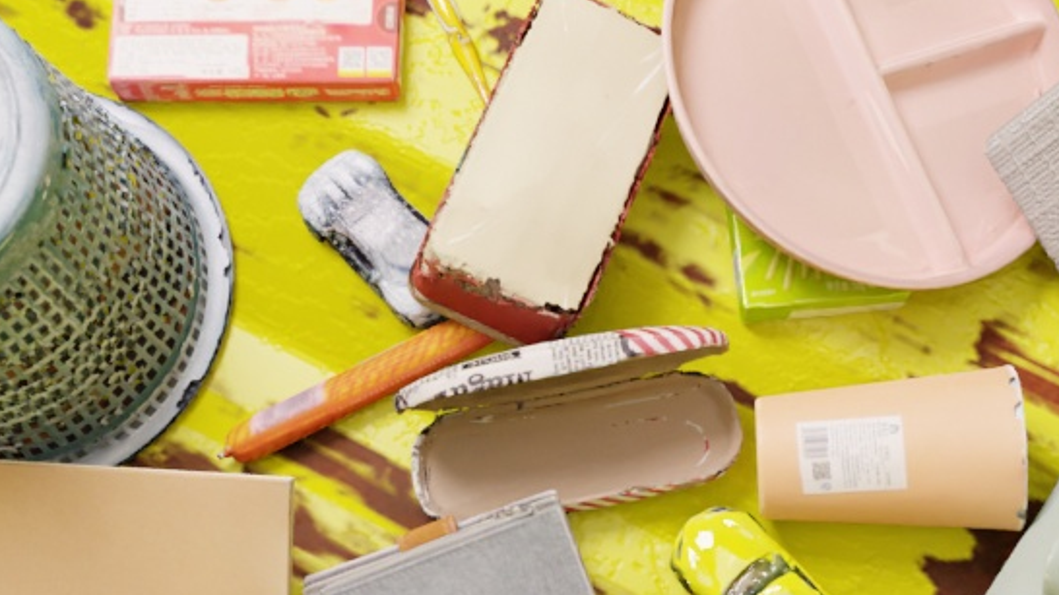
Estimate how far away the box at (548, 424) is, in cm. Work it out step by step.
Endpoints: (411, 469), (735, 402)
True span ≈ 15.8 cm
Apparent span = √((735 - 411)² + (469 - 402)²) = 331 px
Focal length ≈ 1780 px
Distance from the camera = focal length × true span / apparent span = 1780 × 15.8 / 331 = 85.0 cm
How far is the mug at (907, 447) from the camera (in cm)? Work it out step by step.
Endpoints: (755, 456), (1027, 447)
True span ≈ 12.9 cm
Apparent span = √((1027 - 755)² + (456 - 447)²) = 272 px
Distance from the camera = focal length × true span / apparent span = 1780 × 12.9 / 272 = 84.4 cm
